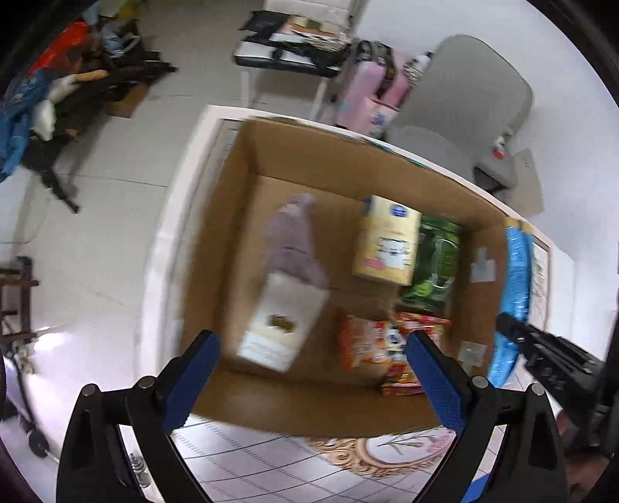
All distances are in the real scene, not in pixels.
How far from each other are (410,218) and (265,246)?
172 millimetres

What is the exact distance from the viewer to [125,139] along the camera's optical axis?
2.939 feet

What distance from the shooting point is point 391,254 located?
0.816 ft

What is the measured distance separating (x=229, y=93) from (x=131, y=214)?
2.764 ft

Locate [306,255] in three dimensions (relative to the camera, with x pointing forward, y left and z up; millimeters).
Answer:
(232, 5, 7)

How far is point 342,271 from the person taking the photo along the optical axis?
0.28 meters

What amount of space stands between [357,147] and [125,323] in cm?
117.5

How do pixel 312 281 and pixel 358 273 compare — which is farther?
pixel 358 273

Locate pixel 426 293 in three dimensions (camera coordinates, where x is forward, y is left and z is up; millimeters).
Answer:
(257, -135, -36)

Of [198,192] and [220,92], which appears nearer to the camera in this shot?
[198,192]

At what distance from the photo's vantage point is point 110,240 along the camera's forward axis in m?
0.85

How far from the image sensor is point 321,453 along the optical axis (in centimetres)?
25.9

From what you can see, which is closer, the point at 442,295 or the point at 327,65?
the point at 442,295

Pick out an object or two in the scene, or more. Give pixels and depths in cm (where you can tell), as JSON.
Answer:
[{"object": "packet", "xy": [515, 286]}, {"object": "green pack", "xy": [435, 267], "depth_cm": 25.3}, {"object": "white carton", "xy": [282, 325], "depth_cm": 22.5}, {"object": "yellow pack", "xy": [389, 242], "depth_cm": 24.9}, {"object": "mauve soft toy", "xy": [294, 240], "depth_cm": 23.0}, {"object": "pink suitcase", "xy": [368, 93], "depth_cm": 73.7}]

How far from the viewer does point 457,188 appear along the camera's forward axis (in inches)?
8.36

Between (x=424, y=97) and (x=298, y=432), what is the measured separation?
2.779 ft

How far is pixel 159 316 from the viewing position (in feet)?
0.80

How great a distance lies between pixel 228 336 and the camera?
0.817 feet
